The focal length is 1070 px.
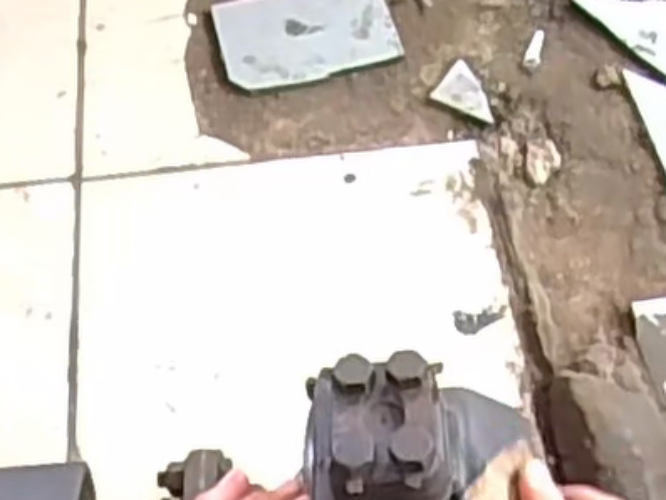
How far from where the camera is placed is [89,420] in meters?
0.91

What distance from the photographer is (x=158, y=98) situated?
1095 millimetres

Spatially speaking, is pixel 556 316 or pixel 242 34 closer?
pixel 556 316

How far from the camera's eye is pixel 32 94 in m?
1.10

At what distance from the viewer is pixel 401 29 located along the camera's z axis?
3.719 ft

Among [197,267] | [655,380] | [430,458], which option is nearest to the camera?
[430,458]

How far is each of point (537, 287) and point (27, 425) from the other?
0.47 metres

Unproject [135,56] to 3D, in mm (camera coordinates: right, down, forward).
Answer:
(-211, -207, 1124)

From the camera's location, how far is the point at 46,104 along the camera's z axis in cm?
109.2

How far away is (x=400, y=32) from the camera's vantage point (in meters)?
1.13

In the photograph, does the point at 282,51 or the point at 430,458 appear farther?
the point at 282,51

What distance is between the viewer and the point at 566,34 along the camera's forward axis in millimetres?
1126

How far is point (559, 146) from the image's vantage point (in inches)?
41.53

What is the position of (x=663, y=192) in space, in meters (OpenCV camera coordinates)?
(0.311, -0.055, 1.014)

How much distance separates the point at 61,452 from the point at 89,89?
0.39 meters

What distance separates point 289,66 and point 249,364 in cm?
34.1

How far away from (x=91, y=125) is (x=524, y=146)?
0.44 m

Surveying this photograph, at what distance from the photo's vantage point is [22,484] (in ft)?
1.71

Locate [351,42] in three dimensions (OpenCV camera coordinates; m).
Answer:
(0.019, -0.219, 1.119)

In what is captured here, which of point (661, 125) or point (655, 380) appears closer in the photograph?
point (655, 380)

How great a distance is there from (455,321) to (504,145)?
0.21m

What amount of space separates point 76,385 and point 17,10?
18.26 inches

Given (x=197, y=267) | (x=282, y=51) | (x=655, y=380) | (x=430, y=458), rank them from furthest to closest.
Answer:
(x=282, y=51), (x=197, y=267), (x=655, y=380), (x=430, y=458)
